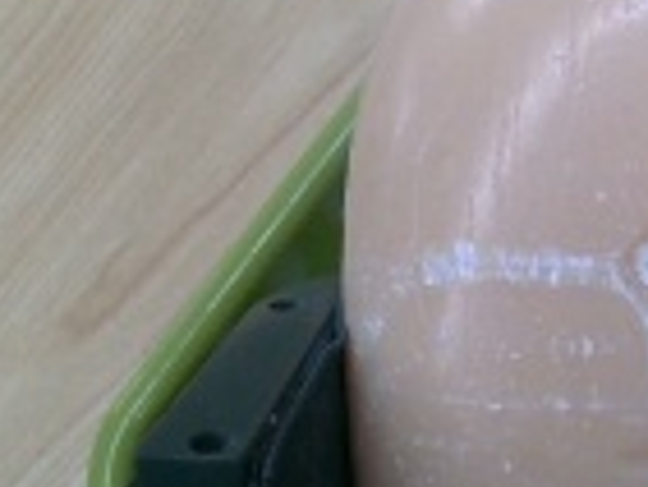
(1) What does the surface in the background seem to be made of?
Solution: It seems to be made of wood or a wood-look material, with a visible grain.
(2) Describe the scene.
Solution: A large, shiny, pinkish-beige rounded object with worn whitish markings fills the right side of a blurry close-up. To its left are a black part with two holes and a green object with a smooth, raised rim. A pale wood-grain surface is behind them.
(3) How far away from the viewer does the spot at column 241, row 277 sit? [centimeters]
Solution: 15.6 centimeters
(4) How far from the spot at pixel column 98, row 300 is the spot at column 241, row 277? [centimeters]
Solution: 5.9 centimeters
(5) Which of these is closer to the viewer: the spot at pixel column 245, row 94 or the spot at pixel column 333, row 254?
Solution: the spot at pixel column 333, row 254
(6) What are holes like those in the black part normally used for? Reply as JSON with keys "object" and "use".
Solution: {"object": "holes in the black part", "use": "holding screws or other fasteners"}
